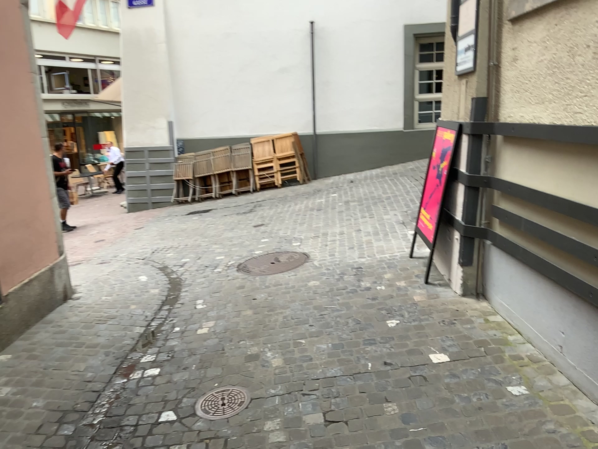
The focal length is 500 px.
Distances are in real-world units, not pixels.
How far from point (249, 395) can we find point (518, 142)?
205 cm

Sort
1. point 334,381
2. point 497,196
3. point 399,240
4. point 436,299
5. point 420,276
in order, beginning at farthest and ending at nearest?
1. point 399,240
2. point 420,276
3. point 436,299
4. point 497,196
5. point 334,381

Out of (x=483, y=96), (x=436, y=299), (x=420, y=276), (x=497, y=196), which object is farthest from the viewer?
(x=420, y=276)

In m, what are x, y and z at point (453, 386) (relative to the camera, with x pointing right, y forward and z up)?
(0.81, 2.52, -0.82)

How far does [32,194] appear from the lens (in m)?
3.94

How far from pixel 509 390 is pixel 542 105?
1.44 m

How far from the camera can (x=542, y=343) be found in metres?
2.64

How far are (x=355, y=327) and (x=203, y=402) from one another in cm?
111

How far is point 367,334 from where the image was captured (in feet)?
10.3

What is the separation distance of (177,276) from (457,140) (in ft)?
9.43

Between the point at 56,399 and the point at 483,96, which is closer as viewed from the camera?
the point at 56,399

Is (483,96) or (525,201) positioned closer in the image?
(525,201)

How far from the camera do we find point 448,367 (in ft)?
8.79

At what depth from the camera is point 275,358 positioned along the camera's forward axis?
302 cm

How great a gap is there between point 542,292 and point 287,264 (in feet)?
8.01

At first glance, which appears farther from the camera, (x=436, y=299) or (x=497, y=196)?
(x=436, y=299)

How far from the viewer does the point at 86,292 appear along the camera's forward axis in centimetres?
446

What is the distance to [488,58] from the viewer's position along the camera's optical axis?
315 centimetres

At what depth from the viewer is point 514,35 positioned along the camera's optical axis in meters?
2.80

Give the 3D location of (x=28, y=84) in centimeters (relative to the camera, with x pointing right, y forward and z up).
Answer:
(-210, 393, 111)

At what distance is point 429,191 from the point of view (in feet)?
12.7

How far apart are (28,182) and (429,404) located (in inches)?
132

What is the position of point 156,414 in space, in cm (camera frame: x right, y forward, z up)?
(-72, 261, -99)
